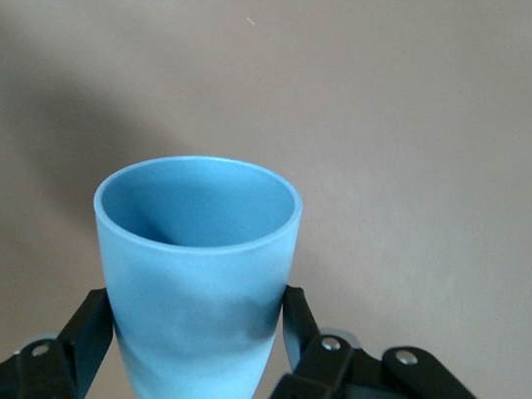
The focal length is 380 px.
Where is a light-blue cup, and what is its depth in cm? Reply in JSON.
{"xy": [198, 231], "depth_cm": 18.7}
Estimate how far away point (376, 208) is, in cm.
33.7
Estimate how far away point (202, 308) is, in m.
0.128
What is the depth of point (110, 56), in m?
0.330
